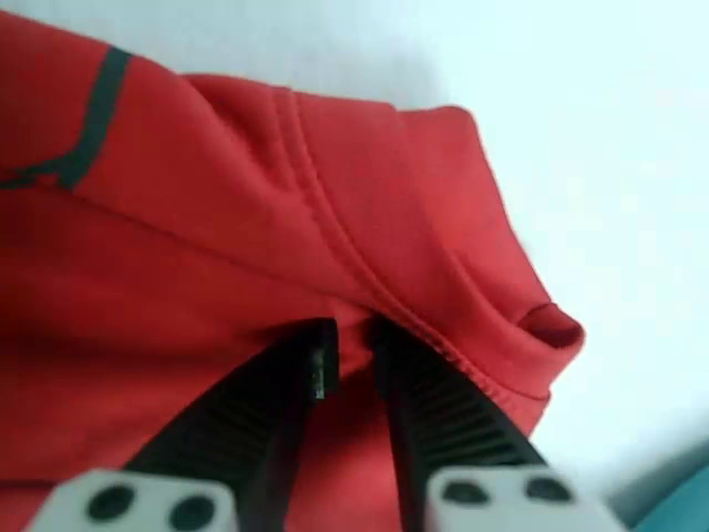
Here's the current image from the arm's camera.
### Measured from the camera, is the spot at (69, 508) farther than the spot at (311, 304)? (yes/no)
No.

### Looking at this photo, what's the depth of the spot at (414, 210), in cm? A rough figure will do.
11

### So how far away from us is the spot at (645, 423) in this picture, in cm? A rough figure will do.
13

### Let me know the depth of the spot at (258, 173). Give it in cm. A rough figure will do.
10

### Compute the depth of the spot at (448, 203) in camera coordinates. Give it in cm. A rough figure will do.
11

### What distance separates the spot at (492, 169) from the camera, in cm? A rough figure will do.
11

